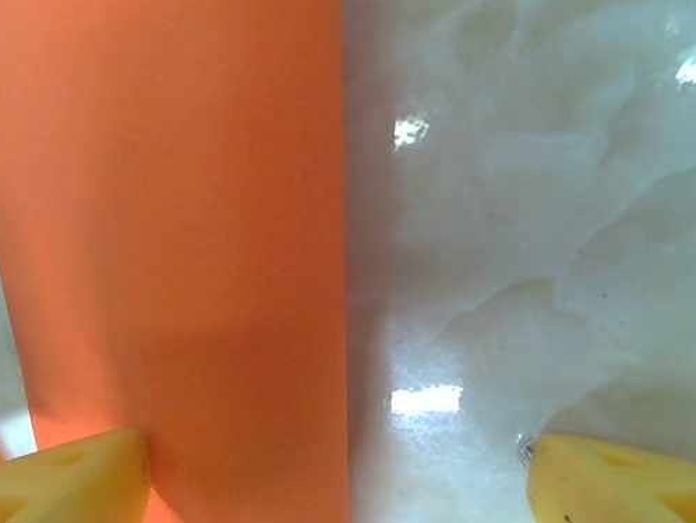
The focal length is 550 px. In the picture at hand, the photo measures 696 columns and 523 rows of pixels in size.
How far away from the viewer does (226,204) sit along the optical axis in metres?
0.08

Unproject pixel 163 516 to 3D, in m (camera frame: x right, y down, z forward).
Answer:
(-0.035, 0.048, 0.103)

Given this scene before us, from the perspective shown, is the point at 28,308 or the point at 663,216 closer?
the point at 663,216

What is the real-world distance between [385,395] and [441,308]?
20 millimetres

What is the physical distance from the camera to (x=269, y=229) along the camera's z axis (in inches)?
3.12

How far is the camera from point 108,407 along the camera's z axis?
0.313 ft

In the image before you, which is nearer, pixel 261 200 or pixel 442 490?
pixel 261 200

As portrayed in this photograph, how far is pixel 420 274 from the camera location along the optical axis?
0.288ft

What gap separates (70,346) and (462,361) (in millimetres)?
69

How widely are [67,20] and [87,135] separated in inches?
0.63

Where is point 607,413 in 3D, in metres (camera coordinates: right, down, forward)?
(0.040, 0.024, 0.085)

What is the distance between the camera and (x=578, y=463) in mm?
79

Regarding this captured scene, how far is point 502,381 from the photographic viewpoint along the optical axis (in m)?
0.09

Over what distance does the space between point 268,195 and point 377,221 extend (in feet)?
0.06

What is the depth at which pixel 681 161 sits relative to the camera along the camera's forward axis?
72 mm

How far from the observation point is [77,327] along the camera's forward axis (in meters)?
0.10

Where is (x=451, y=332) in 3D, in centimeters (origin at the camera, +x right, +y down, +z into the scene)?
(1.7, 1.1, 8.9)

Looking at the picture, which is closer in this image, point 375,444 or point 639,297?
point 639,297

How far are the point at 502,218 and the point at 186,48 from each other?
5.0cm

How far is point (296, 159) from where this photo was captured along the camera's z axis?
0.255ft

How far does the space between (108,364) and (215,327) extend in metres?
0.02
